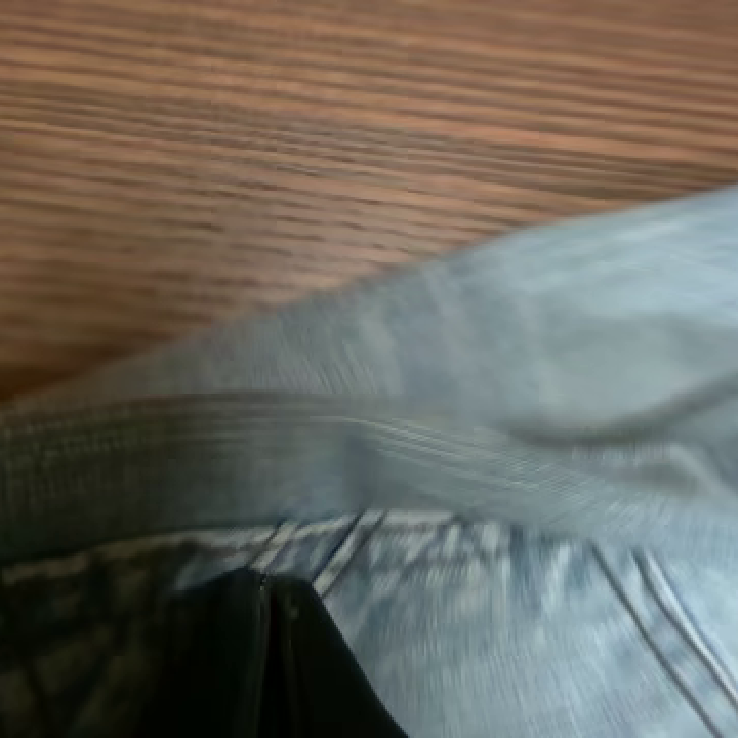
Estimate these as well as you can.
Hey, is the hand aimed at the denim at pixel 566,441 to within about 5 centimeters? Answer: no
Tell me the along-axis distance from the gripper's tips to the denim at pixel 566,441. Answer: 5.8 centimeters
